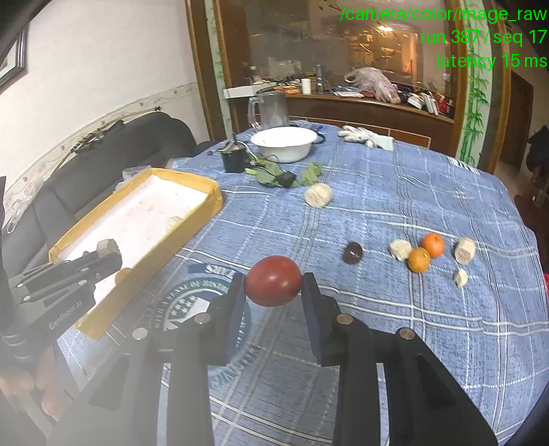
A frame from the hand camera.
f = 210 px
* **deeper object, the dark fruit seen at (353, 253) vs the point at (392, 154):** The point at (392, 154)
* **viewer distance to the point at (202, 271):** 25.6 centimeters
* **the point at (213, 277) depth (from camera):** 25.0 centimeters
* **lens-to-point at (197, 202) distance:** 37.2 centimeters
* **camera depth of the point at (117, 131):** 84.6 centimeters
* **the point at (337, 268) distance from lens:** 24.0 centimeters
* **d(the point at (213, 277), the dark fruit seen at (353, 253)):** 17.3 centimeters
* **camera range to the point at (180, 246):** 28.9 centimeters
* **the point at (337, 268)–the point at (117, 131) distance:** 125.2 centimeters
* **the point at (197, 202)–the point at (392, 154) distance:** 47.1 centimeters
